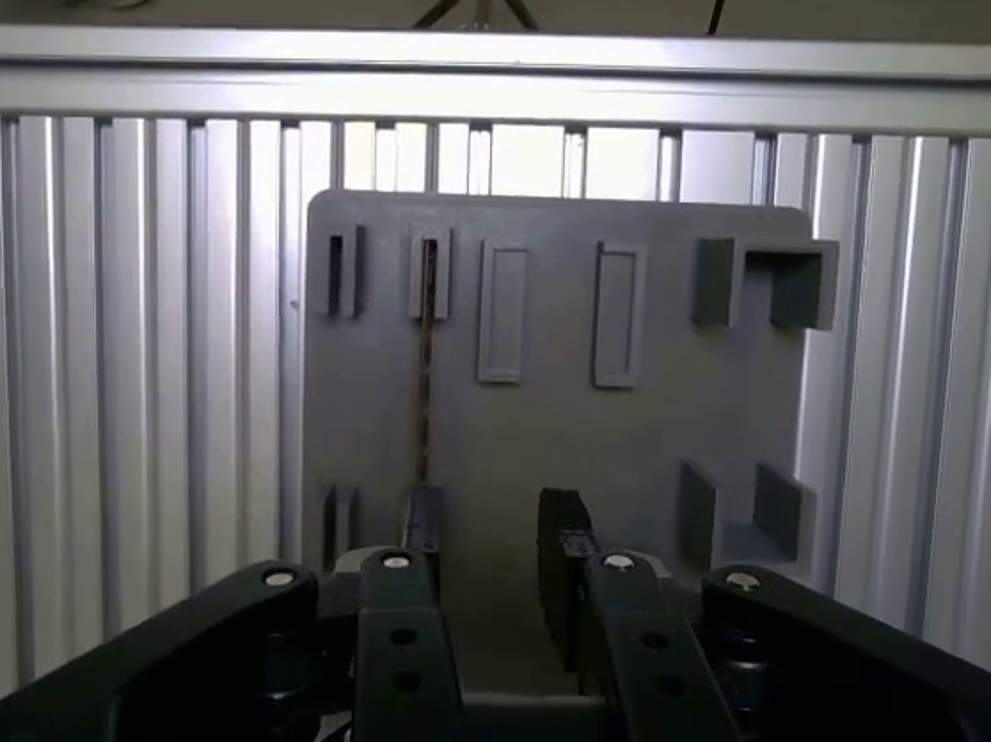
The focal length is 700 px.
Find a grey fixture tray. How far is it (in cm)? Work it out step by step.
Pixel: (618, 341)
Opposite edges: (304, 436), (792, 453)
Apparent size = sqrt((792 - 304)**2 + (453 - 436)**2) = 488 px
Real size ~ 20.6 cm
Depth = focal length * real size / apparent size = 700 * 20.6 / 488 = 29.5 cm
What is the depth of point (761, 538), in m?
0.28
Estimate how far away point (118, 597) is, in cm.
31.2
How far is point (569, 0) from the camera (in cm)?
101.9
